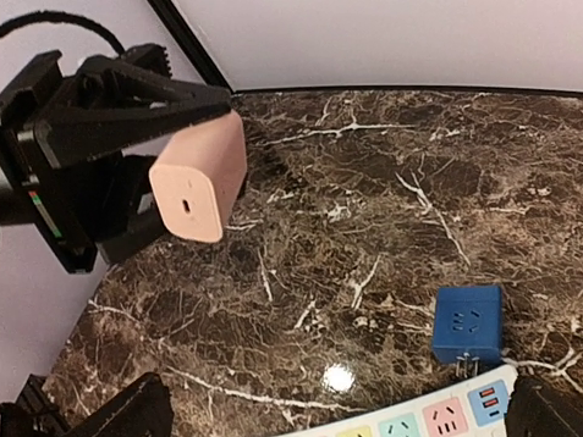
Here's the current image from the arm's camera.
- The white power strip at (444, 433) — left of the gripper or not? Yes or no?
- no
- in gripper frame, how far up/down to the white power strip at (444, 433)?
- The gripper should go 23.3 cm down.
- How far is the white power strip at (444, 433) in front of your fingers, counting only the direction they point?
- Estimated 12.8 cm.
